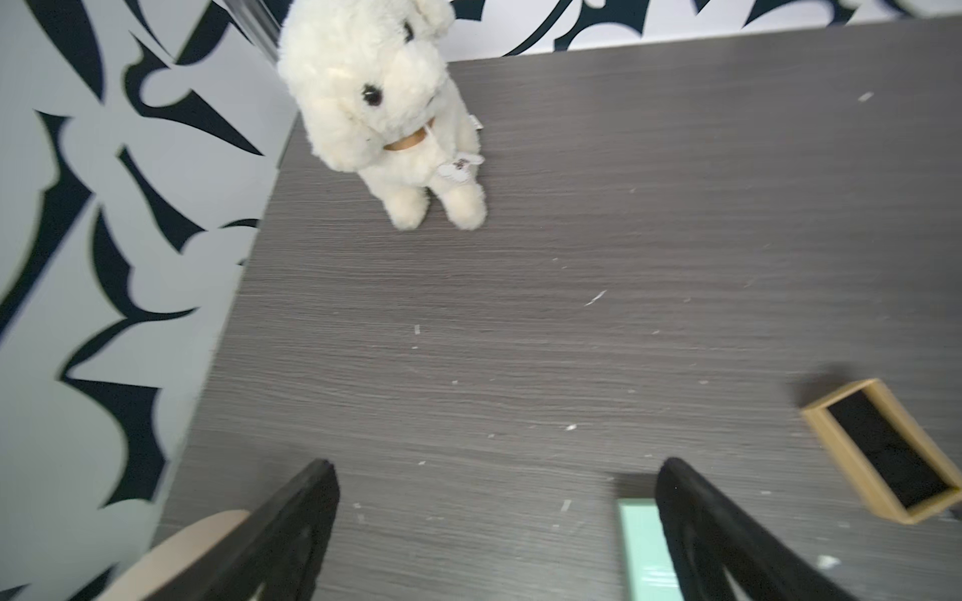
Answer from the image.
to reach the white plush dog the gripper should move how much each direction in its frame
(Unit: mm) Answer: left by 87; up by 111; forward by 205
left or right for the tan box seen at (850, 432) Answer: right
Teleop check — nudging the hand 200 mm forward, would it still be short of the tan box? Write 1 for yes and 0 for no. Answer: 0
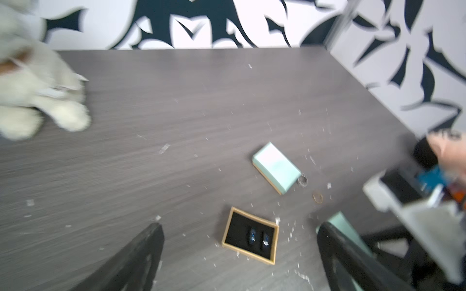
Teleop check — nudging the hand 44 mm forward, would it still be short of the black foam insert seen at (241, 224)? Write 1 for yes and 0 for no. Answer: 1
